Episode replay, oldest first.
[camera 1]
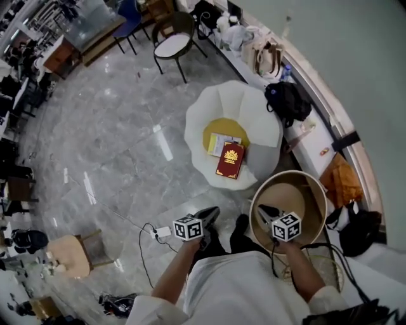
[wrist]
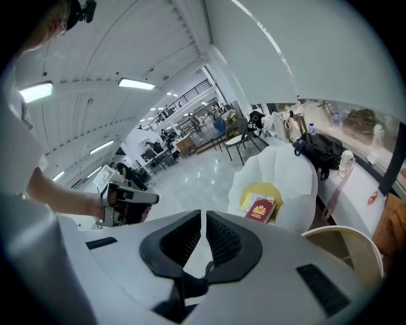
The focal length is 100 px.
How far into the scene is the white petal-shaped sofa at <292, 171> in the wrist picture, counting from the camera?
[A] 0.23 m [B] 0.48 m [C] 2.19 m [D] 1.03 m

B

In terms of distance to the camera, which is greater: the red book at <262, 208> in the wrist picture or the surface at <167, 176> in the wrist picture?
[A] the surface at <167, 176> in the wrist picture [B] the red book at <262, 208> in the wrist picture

A

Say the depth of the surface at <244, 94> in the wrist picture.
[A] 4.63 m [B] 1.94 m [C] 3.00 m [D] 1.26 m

B

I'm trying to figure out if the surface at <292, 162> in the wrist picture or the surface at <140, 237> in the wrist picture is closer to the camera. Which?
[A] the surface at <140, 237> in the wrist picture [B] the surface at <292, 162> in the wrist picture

A

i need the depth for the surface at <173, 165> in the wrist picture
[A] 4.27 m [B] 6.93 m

A

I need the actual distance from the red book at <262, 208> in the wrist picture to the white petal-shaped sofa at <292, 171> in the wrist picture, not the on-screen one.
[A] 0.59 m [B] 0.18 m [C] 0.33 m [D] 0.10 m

C

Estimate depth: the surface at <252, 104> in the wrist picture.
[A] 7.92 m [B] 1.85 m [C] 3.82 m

B

